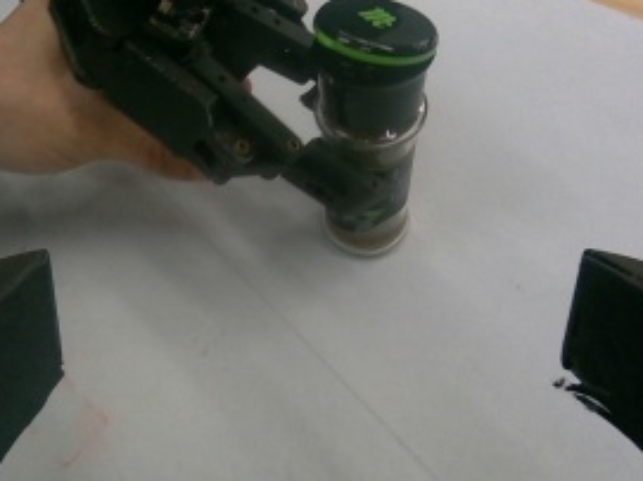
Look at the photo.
The camera's distance to the spot at (570, 465) comes out to 7.7 inches.
The additional distance from the camera to the spot at (444, 446), beyond the spot at (340, 39), is 1.7 inches.
Relative to the camera, the lid at pixel (376, 27) sits at a depth of 6.5 inches.
As the crow flies, the spot at (264, 209) to the lid at pixel (376, 27) is 4.9 inches.
Measured in 3D, the distance from the spot at (69, 114) to the spot at (570, 465) is 8.9 inches.
